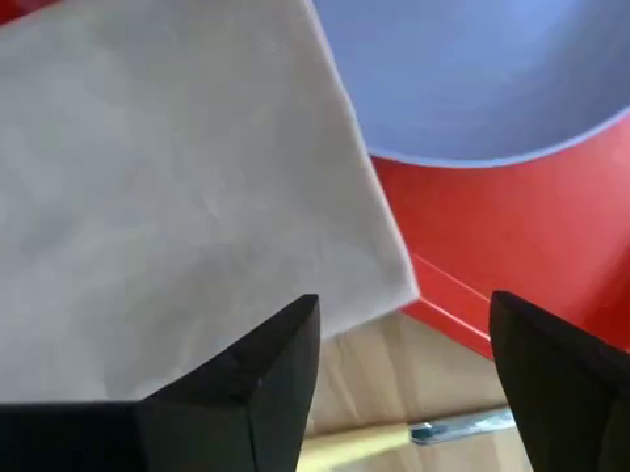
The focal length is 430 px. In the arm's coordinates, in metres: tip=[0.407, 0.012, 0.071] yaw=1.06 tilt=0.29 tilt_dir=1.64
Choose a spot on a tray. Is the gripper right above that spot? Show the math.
Tray: pixel (587, 228)
Going straight down, the gripper lands at: (371, 273)
Gap right in the picture ≈ 0.125 m
Gap up in the picture ≈ 0.001 m
Picture right, in the arm's axes = (cos(yaw), sin(yaw)) = (cos(1.06), sin(1.06)) = (0.489, 0.872)
Picture up, in the arm's axes = (-sin(yaw), cos(yaw)) = (-0.872, 0.489)
Move = gap right * picture right + gap up * picture up = 0.125 * (0.489, 0.872) + 0.001 * (-0.872, 0.489) = (0.060, 0.109) m
Target = tip + move = (0.407, 0.012) + (0.060, 0.109) = (0.467, 0.121) m
Length of the move = sqrt(0.060^2 + 0.109^2) = 0.124 m
Lined up (within 0.02 m)? 0.124 >= 0.02, so no
